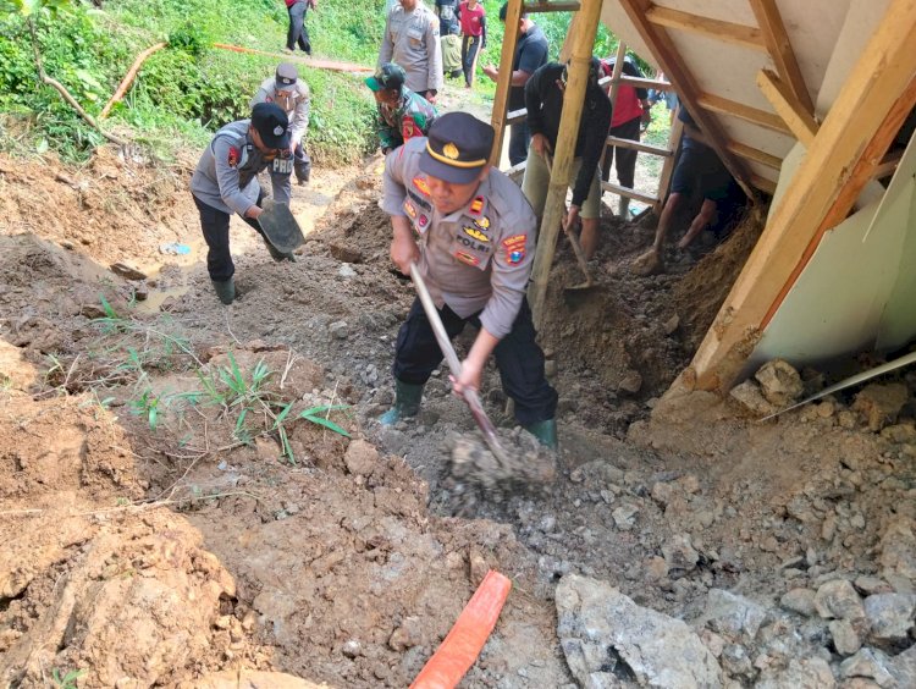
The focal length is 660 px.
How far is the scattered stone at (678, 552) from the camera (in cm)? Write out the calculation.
Edge pixels: (661, 552), (698, 552)
Real size ≈ 15.1 cm
Apparent size = 698 − 661 = 37 px
Distance = focal length × real size ÷ apparent size = 660 × 15.1 ÷ 37 = 269.4 cm
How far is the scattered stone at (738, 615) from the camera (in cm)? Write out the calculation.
Edge pixels: (705, 603), (764, 621)
Real size ≈ 20.2 cm
Apparent size = √((764 − 705)² + (621 − 603)²) = 62 px
Distance = focal length × real size ÷ apparent size = 660 × 20.2 ÷ 62 = 215.0 cm
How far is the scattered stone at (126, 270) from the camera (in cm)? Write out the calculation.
Edge pixels: (110, 265), (146, 278)
Real size ≈ 32.1 cm
Apparent size = √((146 − 110)² + (278 − 265)²) = 38 px
Distance = focal length × real size ÷ apparent size = 660 × 32.1 ÷ 38 = 557.5 cm
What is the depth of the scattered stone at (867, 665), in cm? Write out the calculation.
Edge pixels: (840, 663), (895, 678)
Real size ≈ 16.1 cm
Apparent size = √((895 − 840)² + (678 − 663)²) = 57 px
Distance = focal length × real size ÷ apparent size = 660 × 16.1 ÷ 57 = 186.4 cm
